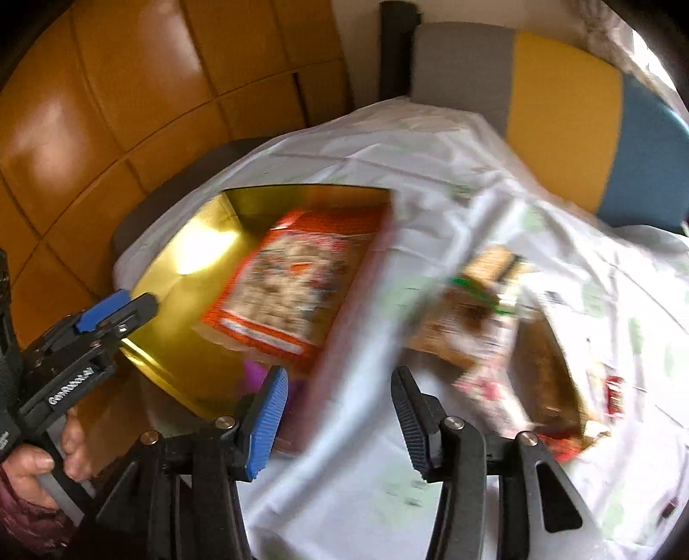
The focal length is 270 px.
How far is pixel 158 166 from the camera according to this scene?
0.637m

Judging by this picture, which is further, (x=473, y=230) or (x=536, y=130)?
(x=536, y=130)

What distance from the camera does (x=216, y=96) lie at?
64.9 centimetres

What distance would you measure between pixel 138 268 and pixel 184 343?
249 millimetres

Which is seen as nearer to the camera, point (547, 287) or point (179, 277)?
point (547, 287)

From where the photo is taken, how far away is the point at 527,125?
510 mm

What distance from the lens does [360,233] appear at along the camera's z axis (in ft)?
0.907

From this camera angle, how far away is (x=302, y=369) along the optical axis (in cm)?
19.3

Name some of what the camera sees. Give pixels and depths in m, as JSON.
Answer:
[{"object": "white tabletop", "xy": [345, 487], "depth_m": 0.154}]

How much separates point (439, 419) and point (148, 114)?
0.975 m

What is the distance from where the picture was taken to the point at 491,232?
0.255m

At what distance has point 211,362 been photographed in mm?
236

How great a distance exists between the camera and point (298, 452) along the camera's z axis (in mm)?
170

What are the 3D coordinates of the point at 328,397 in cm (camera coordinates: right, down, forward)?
(-0.8, 7.5, 19.6)

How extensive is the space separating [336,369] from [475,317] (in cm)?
11.8

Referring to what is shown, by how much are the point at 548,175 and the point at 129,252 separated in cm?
112.6

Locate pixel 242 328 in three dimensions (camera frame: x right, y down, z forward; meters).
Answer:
(-0.084, 0.024, 0.222)

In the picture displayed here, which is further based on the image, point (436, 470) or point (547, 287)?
point (547, 287)
